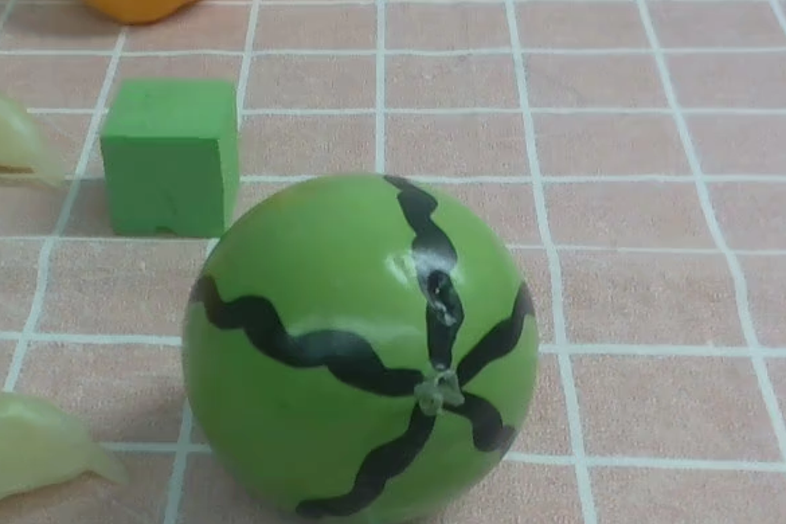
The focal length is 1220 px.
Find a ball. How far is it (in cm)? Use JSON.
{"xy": [360, 316], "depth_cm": 22.9}
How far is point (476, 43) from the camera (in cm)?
44.2
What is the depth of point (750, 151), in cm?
38.3
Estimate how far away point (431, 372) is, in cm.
23.0
